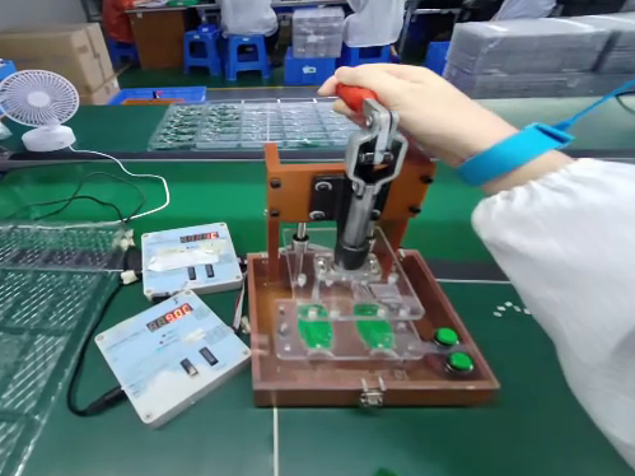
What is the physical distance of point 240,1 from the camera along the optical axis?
9.037 feet

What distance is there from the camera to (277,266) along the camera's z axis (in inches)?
16.13

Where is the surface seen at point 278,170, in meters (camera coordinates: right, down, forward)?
(-0.028, -0.066, 0.297)

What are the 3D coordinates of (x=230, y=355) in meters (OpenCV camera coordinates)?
(-0.087, 0.148, 0.426)

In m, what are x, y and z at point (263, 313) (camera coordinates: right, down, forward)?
(-0.056, 0.096, 0.424)

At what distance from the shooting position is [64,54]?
5.104 feet

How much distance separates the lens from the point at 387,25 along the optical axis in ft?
9.683

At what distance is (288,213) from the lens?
0.330 m

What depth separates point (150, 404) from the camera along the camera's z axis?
1.251 feet

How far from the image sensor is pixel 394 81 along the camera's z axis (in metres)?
0.248

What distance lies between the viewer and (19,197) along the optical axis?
80.5cm

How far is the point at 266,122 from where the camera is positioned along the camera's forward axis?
0.919m
